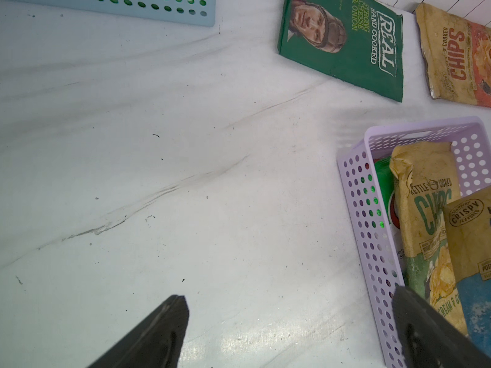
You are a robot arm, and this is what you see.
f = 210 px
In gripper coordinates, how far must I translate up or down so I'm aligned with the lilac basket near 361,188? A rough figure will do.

5cm down

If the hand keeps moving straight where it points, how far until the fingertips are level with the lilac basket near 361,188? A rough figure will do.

approximately 20cm

